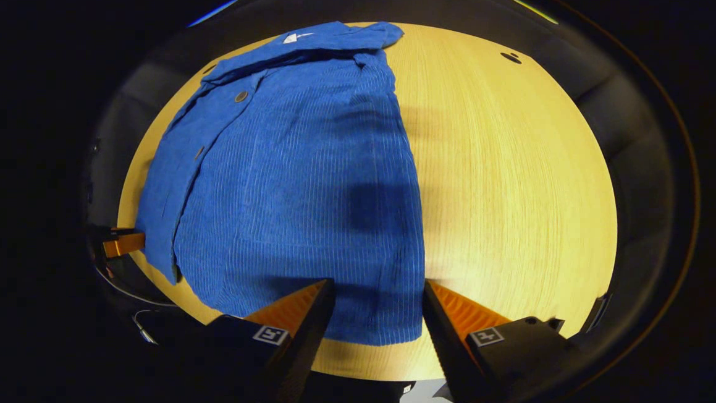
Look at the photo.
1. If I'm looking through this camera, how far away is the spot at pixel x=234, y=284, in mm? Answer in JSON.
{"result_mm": 132}
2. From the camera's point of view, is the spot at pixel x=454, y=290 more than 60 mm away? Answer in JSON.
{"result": true}
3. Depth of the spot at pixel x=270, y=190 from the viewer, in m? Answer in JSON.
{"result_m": 0.15}
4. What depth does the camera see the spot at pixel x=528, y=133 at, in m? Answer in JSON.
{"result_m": 0.16}
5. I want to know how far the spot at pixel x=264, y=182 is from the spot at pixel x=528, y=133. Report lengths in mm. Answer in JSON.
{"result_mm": 293}
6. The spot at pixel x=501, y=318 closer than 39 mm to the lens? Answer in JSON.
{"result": false}
